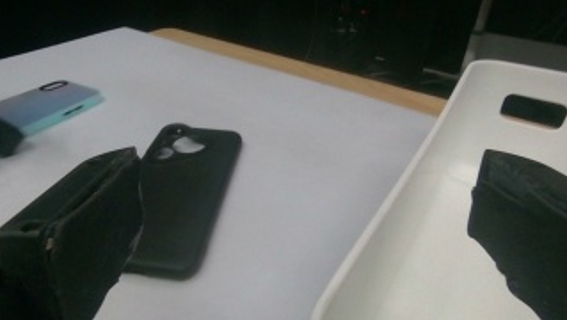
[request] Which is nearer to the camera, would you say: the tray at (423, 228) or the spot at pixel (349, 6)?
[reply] the tray at (423, 228)
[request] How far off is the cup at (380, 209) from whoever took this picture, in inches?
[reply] not found
